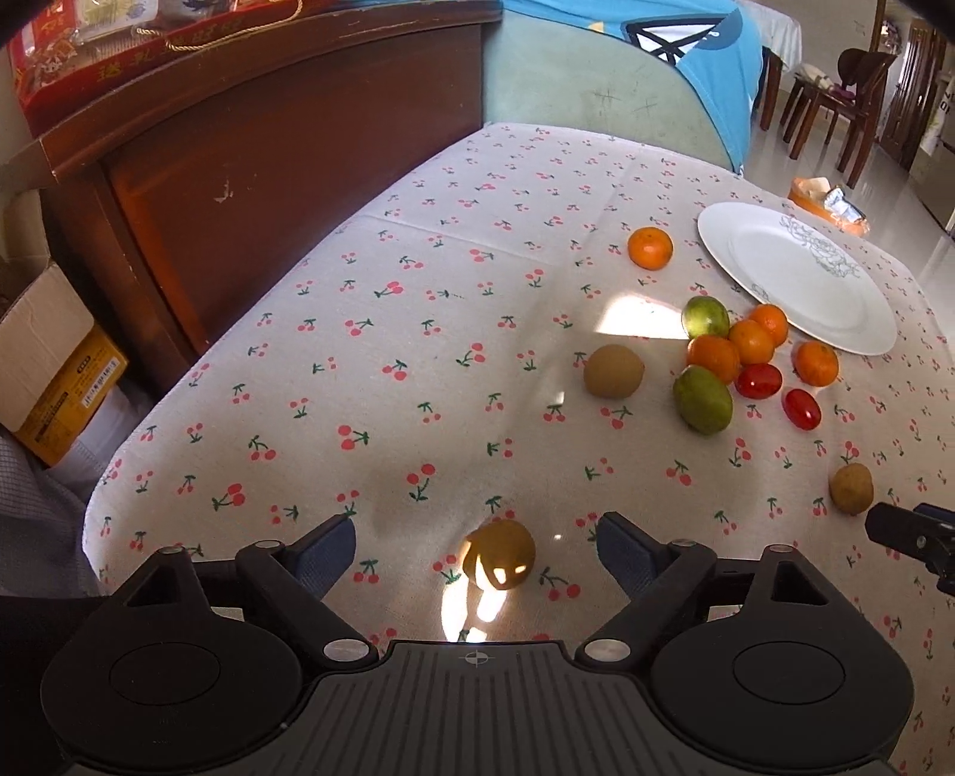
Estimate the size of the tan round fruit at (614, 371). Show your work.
Actual size ≈ 2.7 cm
Edge pixels: (614, 344), (614, 399)
Size in pixels = 399 - 344 = 55 px
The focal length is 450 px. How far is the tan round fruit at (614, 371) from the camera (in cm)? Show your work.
Depth = focal length · actual size / size in pixels = 450 · 2.7 / 55 = 22.1 cm
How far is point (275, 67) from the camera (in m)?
0.19
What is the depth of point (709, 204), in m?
0.37
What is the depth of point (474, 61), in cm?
39.3
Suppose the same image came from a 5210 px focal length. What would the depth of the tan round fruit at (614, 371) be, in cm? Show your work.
Depth = focal length · actual size / size in pixels = 5210 · 2.7 / 55 = 255.8 cm
